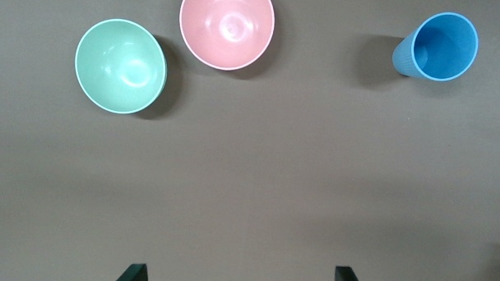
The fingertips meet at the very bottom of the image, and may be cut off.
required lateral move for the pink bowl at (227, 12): left
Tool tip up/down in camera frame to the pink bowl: up
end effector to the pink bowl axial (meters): 0.354
